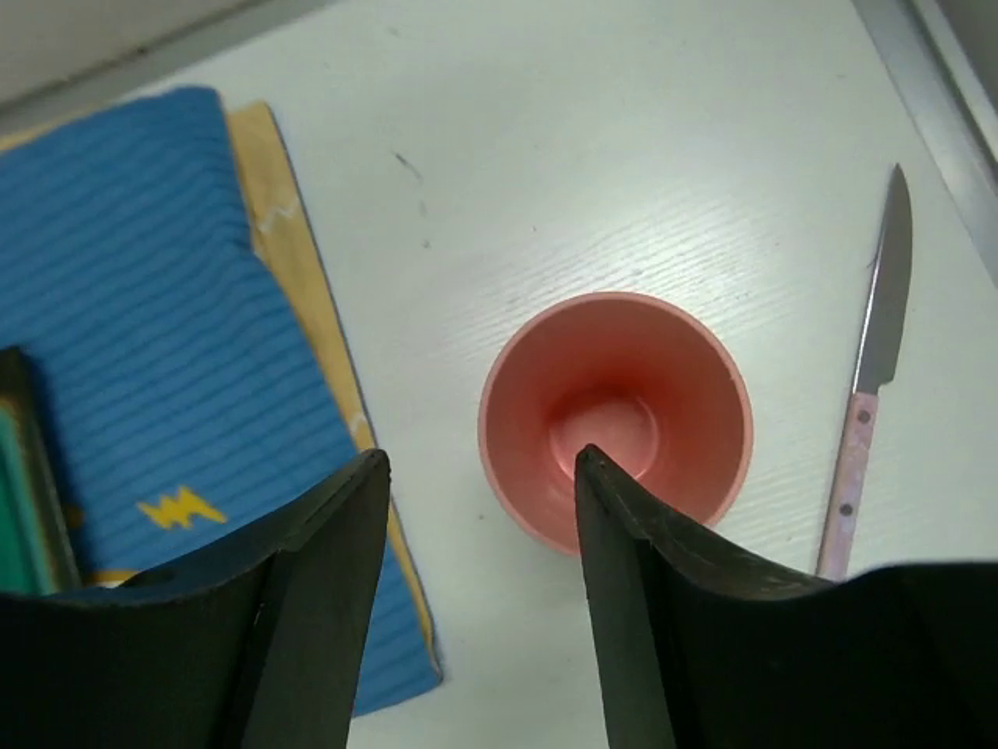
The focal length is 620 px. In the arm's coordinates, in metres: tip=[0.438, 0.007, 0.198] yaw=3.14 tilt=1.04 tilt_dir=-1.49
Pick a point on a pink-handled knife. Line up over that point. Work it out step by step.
Pink-handled knife: at (874, 375)
Going straight down, the gripper lands at: (516, 465)
Error right in the picture ≈ 0.169 m
Error up in the picture ≈ 0.044 m
Picture right, in the arm's axes = (cos(yaw), sin(yaw)) = (cos(3.14), sin(3.14)) = (-1.000, 0.002)
Picture up, in the arm's axes = (-sin(yaw), cos(yaw)) = (-0.002, -1.000)
Move = error right × picture right + error up × picture up = 0.169 × (-1.000, 0.002) + 0.044 × (-0.002, -1.000) = (-0.169, -0.044) m
Target = tip + move = (0.438, 0.007) + (-0.169, -0.044) = (0.269, -0.037) m
Distance to move = √((-0.169)² + (-0.044)²) = 0.175 m
Lined up already (within 0.02 m)? 0.175 ≥ 0.02, so no
